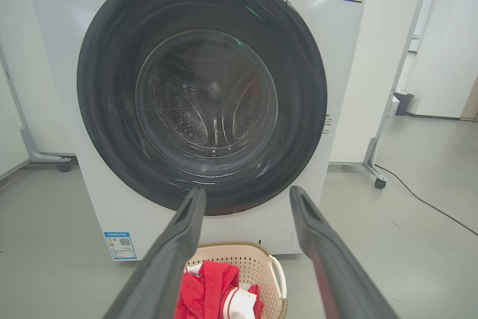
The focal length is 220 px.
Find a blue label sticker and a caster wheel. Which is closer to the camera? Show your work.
Blue label sticker: pixel (118, 239), depth ≈ 55.4 cm
Caster wheel: pixel (379, 184), depth ≈ 104.8 cm
Depths: 55.4 < 104.8
Closer to the camera: blue label sticker
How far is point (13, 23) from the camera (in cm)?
75.0
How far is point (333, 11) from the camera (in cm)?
33.9
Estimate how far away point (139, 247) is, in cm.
58.1
